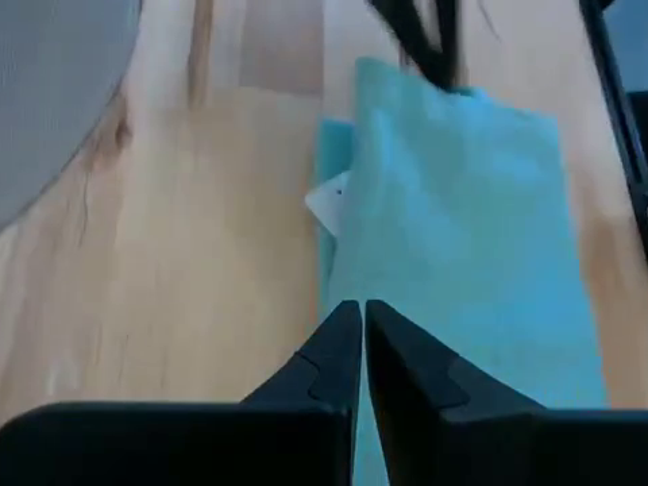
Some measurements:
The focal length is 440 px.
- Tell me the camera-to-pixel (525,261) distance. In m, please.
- 0.214 m
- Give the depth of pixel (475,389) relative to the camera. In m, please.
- 0.062 m
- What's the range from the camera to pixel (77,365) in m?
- 0.161 m
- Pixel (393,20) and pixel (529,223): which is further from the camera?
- pixel (529,223)
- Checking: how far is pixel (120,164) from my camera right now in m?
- 0.193 m
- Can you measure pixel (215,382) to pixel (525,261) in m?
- 0.155 m
